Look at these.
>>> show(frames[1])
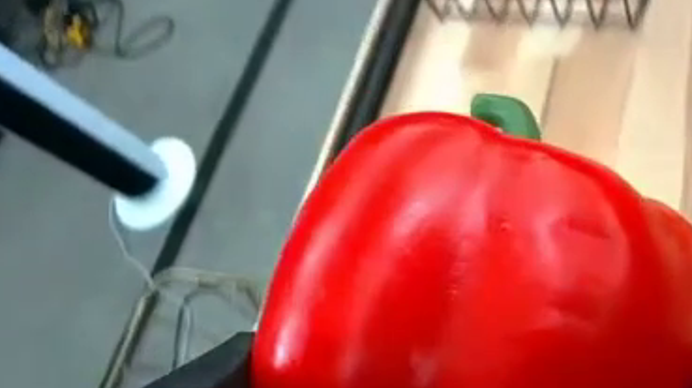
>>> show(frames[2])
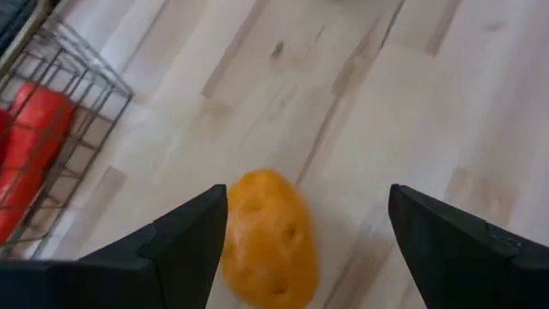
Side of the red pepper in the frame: left.
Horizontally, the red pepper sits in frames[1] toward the right.
